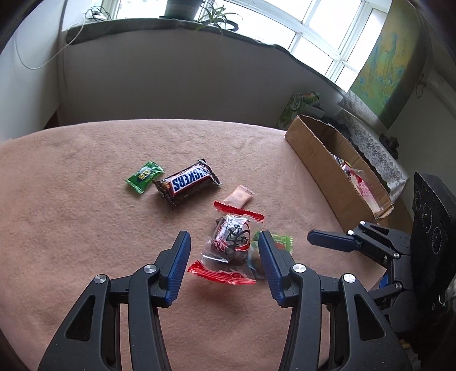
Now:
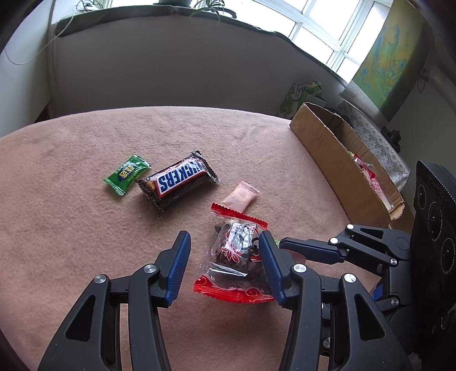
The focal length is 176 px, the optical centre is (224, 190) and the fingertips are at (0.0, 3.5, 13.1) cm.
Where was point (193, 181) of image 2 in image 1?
[199, 183]
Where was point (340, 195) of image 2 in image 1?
[328, 197]
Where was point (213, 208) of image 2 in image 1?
[215, 205]
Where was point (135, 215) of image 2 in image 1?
[152, 210]
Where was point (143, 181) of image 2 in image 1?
[160, 182]
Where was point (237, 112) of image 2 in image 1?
[237, 124]
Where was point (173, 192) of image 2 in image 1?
[184, 191]
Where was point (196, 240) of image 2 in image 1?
[202, 230]
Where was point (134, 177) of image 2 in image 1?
[151, 179]
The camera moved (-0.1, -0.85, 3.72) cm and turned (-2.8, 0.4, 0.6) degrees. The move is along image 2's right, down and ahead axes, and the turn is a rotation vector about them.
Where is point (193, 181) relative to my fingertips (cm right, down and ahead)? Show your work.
Same point in image 1: (199, 183)
Lens distortion: small
Corrected for the turn = (199, 183) rotated by (2.8, -0.4, -0.6) degrees = (198, 175)
Disparity in y = 175 - 181 = -6 px, too small to triangulate
Depth ≈ 15.2 cm
Right of the camera = (x - centre x) · depth / focal length = (193 - 224) · 15.2 / 176 = -2.7 cm
Down from the camera = (y - centre y) · depth / focal length = (181 - 190) · 15.2 / 176 = -0.8 cm
Offset = (right, down, depth) - fingertips = (-2.7, -0.8, 15.2) - (0.0, 3.5, 13.1) = (-2.7, -4.3, 2.1) cm
Between the fingers? no
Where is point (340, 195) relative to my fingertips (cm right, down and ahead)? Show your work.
Same point in image 1: (328, 197)
Lens distortion: too large to triangulate
Depth ≈ 23.0 cm
Right of the camera ≈ 18.0 cm
Down from the camera ≈ 0.8 cm
Offset = (right, down, depth) - fingertips = (18.0, 0.8, 23.0) - (0.0, 3.5, 13.1) = (18.0, -2.7, 9.9) cm
Between the fingers? no
